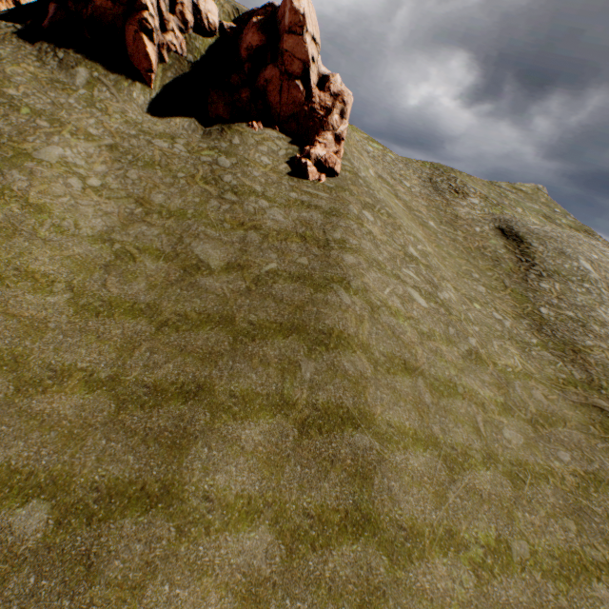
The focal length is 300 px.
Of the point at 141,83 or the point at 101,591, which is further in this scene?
the point at 141,83

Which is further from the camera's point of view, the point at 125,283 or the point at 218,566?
the point at 125,283

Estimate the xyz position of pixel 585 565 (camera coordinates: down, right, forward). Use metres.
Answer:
(9.13, 9.83, 10.65)

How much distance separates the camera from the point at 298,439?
10.4 metres

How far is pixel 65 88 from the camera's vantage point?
59.7 feet

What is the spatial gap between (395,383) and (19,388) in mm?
13330

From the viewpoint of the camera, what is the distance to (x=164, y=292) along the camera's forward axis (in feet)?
43.0

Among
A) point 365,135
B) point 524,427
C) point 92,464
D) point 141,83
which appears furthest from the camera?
point 365,135

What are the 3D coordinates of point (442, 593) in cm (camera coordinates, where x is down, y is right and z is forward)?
(829, 397, 874)

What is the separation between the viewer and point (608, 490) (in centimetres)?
1296

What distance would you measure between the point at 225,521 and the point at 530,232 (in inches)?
1532

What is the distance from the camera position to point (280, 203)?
1855cm

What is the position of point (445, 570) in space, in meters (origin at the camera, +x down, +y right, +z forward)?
(8.02, 4.26, 9.18)

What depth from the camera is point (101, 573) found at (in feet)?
23.8

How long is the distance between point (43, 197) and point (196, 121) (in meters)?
12.0

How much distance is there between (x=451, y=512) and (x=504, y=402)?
25.1 ft

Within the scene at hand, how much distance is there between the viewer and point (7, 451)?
27.9 ft

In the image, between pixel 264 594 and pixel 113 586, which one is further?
pixel 264 594

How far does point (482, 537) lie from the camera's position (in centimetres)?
1030

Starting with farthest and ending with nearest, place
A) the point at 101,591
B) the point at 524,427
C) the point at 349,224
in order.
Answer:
the point at 349,224 > the point at 524,427 > the point at 101,591

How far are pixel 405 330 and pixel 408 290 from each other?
3.42 m

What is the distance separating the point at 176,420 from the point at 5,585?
475 centimetres

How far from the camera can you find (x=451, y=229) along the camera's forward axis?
3128cm
